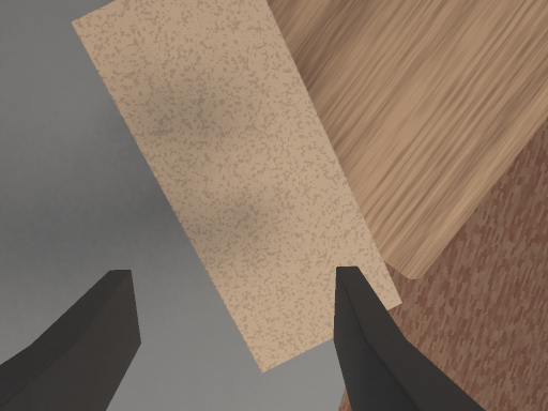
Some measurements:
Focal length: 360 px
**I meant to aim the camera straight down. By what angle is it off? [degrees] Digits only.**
10

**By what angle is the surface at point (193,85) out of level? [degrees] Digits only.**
0

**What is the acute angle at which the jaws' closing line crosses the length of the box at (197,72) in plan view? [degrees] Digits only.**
65

